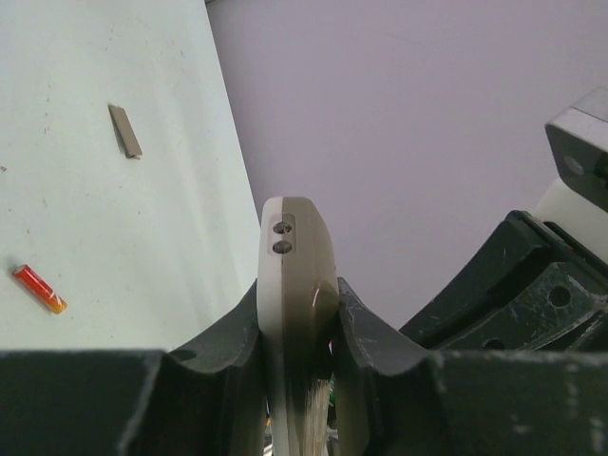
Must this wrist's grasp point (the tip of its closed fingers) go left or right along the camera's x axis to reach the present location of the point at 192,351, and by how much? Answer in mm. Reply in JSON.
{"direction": "left", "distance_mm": 22}

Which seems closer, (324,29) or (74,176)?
(74,176)

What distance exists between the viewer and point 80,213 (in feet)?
1.053

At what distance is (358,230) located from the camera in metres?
0.806

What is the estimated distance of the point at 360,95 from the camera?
2.537 ft

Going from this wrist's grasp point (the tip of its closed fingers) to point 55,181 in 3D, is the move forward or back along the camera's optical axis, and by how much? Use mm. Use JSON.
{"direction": "forward", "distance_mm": 152}

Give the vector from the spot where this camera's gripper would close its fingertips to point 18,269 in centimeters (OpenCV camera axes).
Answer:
(-19.7, 0.9, 10.4)

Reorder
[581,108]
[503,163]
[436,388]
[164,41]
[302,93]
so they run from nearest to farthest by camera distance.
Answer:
1. [436,388]
2. [581,108]
3. [164,41]
4. [503,163]
5. [302,93]

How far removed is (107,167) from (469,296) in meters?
0.349

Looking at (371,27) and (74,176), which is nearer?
(74,176)

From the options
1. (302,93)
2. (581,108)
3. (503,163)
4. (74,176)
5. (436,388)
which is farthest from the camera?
(302,93)

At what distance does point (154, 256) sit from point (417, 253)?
1.810ft

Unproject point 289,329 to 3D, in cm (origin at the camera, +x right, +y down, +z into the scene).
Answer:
(-0.4, 2.4, 9.1)

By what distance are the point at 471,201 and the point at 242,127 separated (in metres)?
0.515

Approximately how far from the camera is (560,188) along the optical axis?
0.172m

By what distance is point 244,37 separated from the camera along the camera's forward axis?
807 millimetres

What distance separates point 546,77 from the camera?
2.296 ft

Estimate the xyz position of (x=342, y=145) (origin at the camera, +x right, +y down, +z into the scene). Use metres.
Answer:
(0.075, -0.182, 0.793)

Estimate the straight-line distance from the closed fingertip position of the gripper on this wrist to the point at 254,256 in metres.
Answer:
0.571

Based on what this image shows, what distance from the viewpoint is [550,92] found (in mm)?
701

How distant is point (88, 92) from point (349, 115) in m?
0.529

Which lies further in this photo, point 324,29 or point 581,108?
point 324,29

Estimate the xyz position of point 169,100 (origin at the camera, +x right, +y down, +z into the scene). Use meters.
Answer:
(-0.194, -0.184, 0.519)

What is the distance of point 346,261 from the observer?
81.8cm

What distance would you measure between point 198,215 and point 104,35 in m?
0.240

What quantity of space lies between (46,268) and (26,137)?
10.3 cm

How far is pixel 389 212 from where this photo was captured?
0.789 metres
